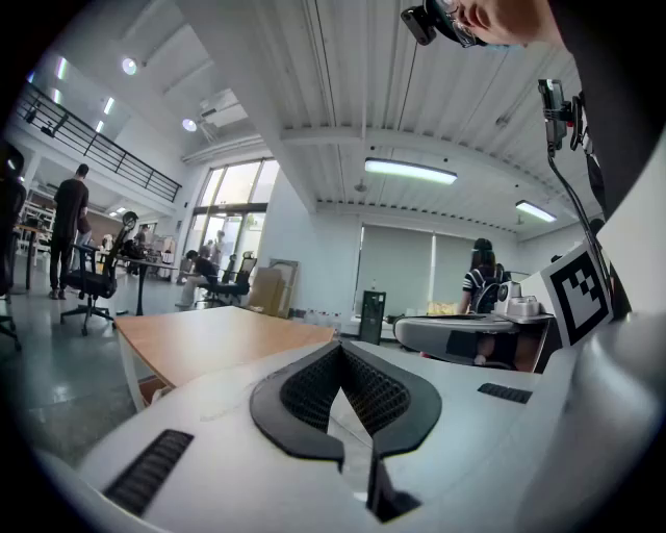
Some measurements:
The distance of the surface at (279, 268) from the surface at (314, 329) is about 254cm.
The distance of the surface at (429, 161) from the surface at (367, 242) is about 200cm.
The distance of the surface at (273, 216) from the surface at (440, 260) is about 416cm.
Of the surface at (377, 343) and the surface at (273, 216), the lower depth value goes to the surface at (377, 343).
